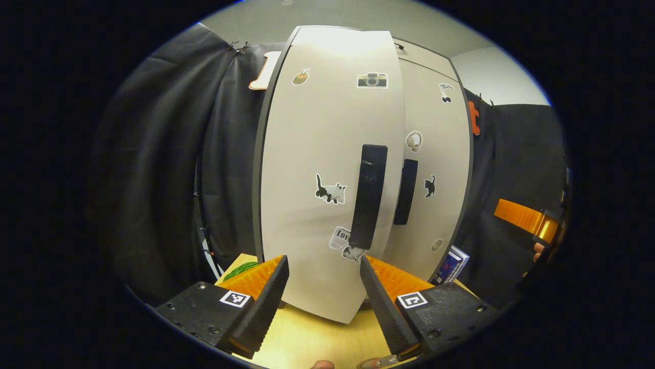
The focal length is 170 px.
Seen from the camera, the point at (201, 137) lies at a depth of 54.3 centimetres.
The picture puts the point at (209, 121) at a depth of 55.3 centimetres.
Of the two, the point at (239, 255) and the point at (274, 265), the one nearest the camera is the point at (274, 265).
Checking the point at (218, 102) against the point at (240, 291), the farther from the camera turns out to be the point at (218, 102).
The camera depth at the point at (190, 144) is 48.2 centimetres.
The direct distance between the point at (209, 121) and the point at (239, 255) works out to 83.9 centimetres.
